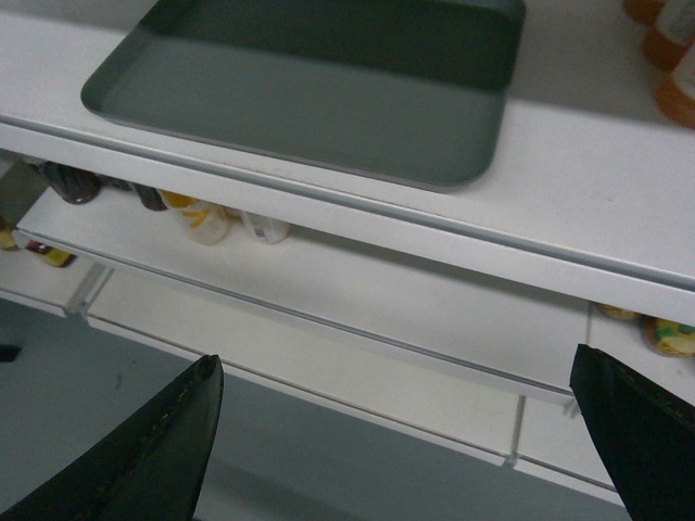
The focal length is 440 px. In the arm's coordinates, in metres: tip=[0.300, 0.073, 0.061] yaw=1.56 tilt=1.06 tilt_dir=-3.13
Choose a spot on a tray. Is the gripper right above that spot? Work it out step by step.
Tray: at (316, 81)
Spot straight below the gripper: (385, 455)
Gap right in the image ~ -0.053 m
Gap up in the image ~ 0.299 m
Image right, in the arm's axes = (cos(yaw), sin(yaw)) = (cos(1.56), sin(1.56)) = (0.011, 1.000)
Image up, in the arm's axes = (-sin(yaw), cos(yaw)) = (-1.000, 0.011)
Move = gap right * image right + gap up * image up = -0.053 * (0.011, 1.000) + 0.299 * (-1.000, 0.011) = (-0.300, -0.050) m
New position = tip + move = (0.300, 0.073) + (-0.300, -0.050) = (0.000, 0.023) m
Distance to move = sqrt((-0.300)**2 + (-0.050)**2) = 0.304 m
Lined up (within 0.02 m)? 0.304 >= 0.02, so no
